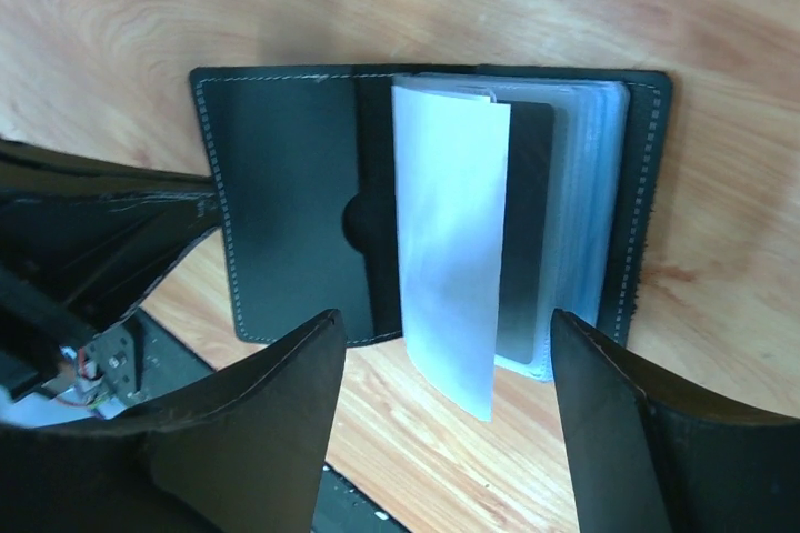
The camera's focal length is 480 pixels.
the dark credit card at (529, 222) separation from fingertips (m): 0.044
